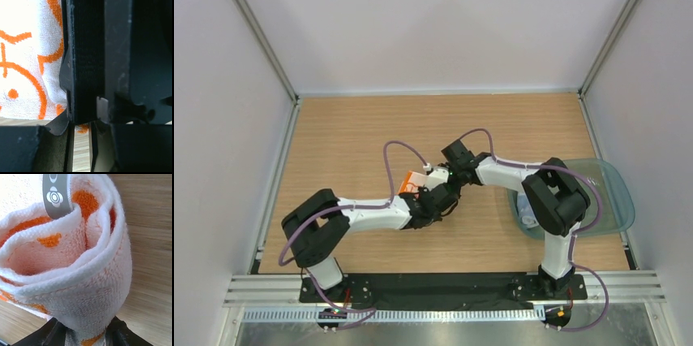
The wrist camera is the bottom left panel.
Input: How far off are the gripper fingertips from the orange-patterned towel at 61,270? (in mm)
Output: 68
